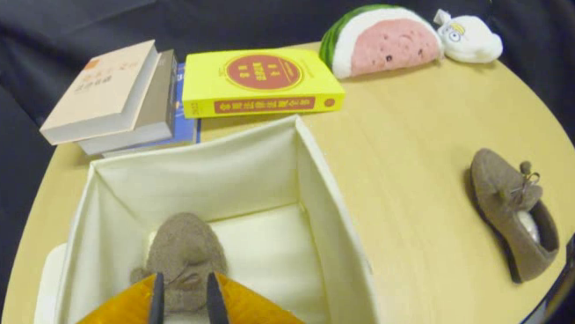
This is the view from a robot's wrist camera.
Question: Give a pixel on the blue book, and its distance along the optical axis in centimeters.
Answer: (x=184, y=130), 43 centimeters

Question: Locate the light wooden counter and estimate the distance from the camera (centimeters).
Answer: (x=412, y=254), 31 centimeters

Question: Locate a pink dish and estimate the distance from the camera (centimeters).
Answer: I can't tell, because I don't see any pink dish.

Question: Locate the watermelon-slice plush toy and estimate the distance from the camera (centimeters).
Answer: (x=382, y=42), 50 centimeters

